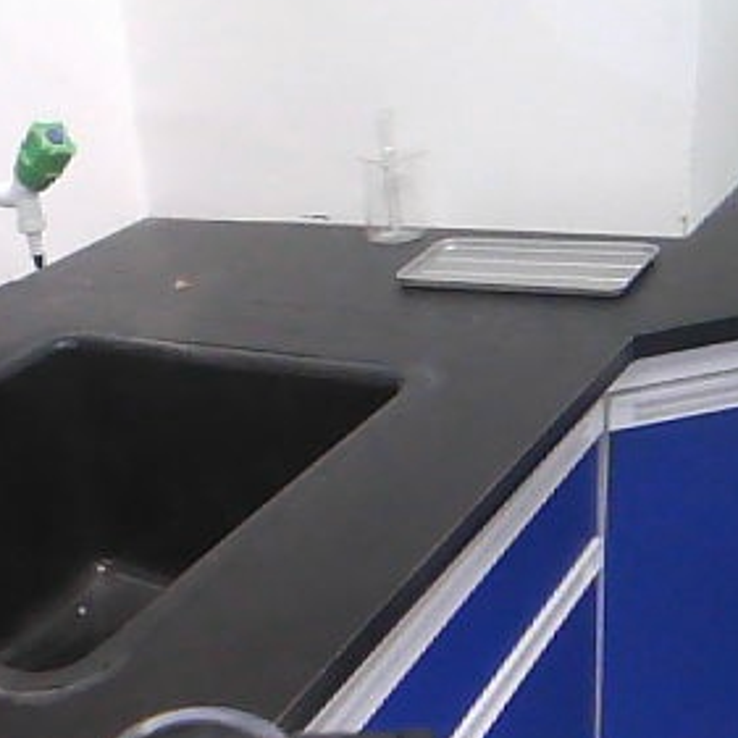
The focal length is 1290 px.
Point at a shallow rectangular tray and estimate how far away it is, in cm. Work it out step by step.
Position in the image: (555, 266)
Edges: (411, 260), (642, 269)
Span in pixels = √((642 - 411)² + (269 - 260)²) = 231 px
Actual span ≈ 23.6 cm
Depth = focal length × actual span / span in pixels = 1290 × 23.6 / 231 = 131.8 cm
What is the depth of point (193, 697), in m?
0.730
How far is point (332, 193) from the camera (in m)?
1.567
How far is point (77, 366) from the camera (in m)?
1.319
